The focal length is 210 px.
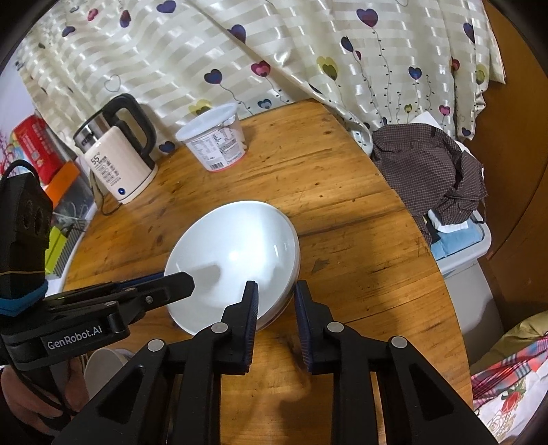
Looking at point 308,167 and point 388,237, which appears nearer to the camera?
point 388,237

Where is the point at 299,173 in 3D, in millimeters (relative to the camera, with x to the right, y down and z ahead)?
(34, -80, 274)

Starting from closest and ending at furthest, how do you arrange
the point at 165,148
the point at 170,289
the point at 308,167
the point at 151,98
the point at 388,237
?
the point at 170,289 → the point at 388,237 → the point at 308,167 → the point at 151,98 → the point at 165,148

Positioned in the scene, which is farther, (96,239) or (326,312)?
(96,239)

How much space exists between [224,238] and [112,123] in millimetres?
444

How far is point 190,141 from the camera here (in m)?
0.295

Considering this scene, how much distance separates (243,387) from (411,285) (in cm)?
16.3

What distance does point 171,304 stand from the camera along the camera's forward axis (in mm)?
139

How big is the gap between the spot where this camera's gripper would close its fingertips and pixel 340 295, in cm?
6.6

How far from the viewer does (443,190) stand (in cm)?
37.8

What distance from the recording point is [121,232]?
0.359 metres

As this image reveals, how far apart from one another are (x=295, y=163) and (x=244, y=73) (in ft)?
1.170

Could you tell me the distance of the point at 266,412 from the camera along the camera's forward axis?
0.396 ft

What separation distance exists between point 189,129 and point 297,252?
0.294 meters

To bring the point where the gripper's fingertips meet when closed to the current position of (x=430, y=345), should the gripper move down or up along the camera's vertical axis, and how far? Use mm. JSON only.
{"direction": "down", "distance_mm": 50}

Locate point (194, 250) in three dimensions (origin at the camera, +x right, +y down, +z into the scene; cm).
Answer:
(-7.0, 1.5, 17.5)

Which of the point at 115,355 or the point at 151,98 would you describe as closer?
the point at 115,355

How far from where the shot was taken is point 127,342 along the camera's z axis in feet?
0.644

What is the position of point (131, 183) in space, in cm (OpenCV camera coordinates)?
(-33.9, -11.9, 41.2)

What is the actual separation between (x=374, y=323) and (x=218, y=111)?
367 mm

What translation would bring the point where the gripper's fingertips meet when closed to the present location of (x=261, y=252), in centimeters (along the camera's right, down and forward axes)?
(-1.1, -2.0, 4.4)

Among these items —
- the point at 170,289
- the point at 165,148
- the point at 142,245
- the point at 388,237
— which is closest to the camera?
the point at 170,289

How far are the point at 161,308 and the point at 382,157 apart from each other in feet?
1.984

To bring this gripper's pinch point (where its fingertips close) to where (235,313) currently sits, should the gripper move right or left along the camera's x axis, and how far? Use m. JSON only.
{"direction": "left", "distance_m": 0.018}

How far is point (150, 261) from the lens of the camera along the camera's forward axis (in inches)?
10.62

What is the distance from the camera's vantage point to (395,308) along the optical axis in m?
0.140

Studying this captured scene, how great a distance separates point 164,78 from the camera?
0.399m
